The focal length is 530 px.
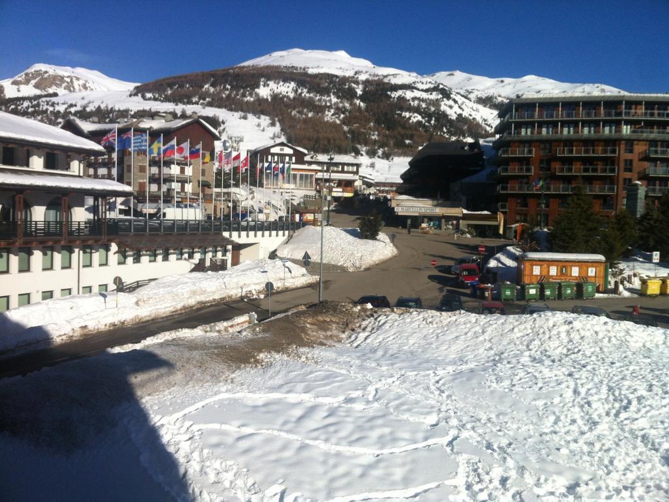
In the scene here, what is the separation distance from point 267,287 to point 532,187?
43379 millimetres

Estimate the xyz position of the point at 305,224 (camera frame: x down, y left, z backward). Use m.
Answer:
(-2.72, 3.03, -54.63)

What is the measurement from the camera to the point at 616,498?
8664mm

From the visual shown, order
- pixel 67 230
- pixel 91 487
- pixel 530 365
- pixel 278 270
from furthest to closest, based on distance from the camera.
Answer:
pixel 278 270 > pixel 67 230 > pixel 530 365 > pixel 91 487

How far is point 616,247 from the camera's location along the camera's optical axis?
35.4 m

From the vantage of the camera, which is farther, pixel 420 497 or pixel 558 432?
pixel 558 432

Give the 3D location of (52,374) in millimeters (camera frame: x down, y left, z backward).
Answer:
(2645, 6042, -11289)

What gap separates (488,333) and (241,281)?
17.5 meters

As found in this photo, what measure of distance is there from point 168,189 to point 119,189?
28981mm

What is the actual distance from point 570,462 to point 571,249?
28.7m

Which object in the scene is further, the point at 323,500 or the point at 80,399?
the point at 80,399

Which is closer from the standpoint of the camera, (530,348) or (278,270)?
(530,348)

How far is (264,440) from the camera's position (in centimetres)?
973

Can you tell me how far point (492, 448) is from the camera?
33.4ft

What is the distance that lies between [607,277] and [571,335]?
1682 cm

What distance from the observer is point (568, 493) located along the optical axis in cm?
877

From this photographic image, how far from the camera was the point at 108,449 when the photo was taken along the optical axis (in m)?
8.87

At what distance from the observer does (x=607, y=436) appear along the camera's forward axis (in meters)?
10.8

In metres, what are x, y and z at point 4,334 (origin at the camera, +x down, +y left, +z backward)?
(3.13, 12.39, -19.78)

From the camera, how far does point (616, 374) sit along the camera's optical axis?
46.2ft

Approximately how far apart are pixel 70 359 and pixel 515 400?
14.7m

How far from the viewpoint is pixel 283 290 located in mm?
33906

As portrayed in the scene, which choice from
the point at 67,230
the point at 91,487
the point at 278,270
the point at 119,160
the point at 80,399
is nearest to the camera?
the point at 91,487
